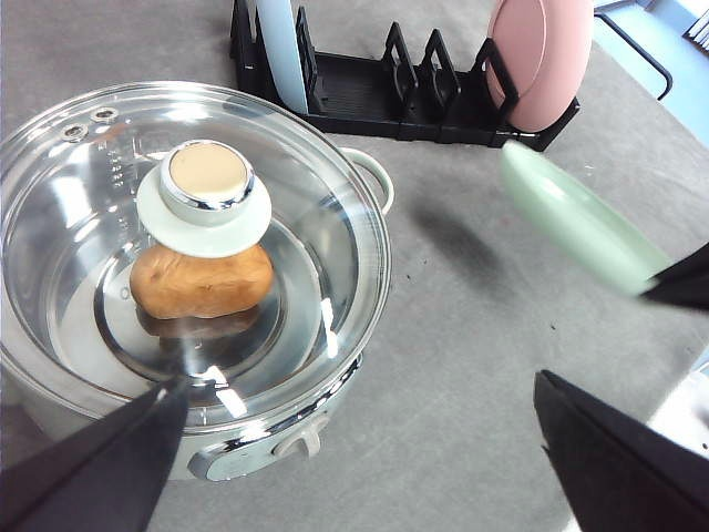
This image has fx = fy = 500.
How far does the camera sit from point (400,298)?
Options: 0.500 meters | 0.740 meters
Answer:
0.500 meters
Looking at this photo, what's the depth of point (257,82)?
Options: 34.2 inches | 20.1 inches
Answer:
20.1 inches
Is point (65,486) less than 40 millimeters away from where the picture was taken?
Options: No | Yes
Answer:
No
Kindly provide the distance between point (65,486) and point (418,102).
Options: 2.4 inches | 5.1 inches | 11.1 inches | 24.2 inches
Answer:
24.2 inches
